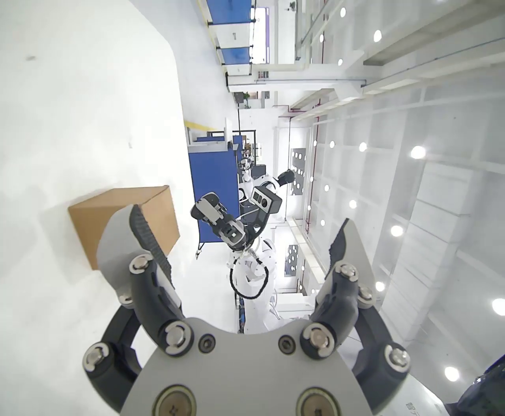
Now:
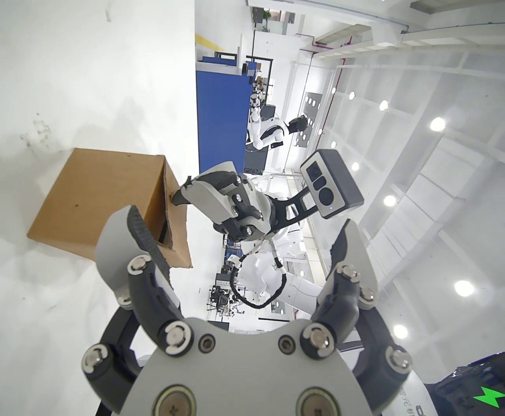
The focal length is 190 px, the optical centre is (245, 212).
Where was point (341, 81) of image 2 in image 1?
[319, 135]
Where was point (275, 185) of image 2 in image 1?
[279, 234]
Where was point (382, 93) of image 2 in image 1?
[358, 137]
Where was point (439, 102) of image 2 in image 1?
[412, 134]
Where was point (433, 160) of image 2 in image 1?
[425, 185]
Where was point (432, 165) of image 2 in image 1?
[426, 189]
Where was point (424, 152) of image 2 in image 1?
[413, 179]
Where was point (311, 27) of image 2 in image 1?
[285, 98]
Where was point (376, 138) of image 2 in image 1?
[365, 176]
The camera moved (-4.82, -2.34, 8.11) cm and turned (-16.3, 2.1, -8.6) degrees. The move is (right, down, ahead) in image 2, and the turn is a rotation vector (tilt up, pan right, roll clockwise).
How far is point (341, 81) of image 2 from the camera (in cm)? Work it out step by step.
Match in image 1: (319, 135)
Lens distortion: too large to triangulate
Depth by eye ≈ 620.9 cm
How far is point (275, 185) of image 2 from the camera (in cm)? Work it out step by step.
Match in image 1: (279, 234)
Lens distortion: small
Without the rotation = (279, 234) rotated by (16.3, -2.1, 8.6) degrees = (272, 184)
Parallax in x = 272 − 275 = -3 px, too small to triangulate
Depth by eye ≈ 716.8 cm
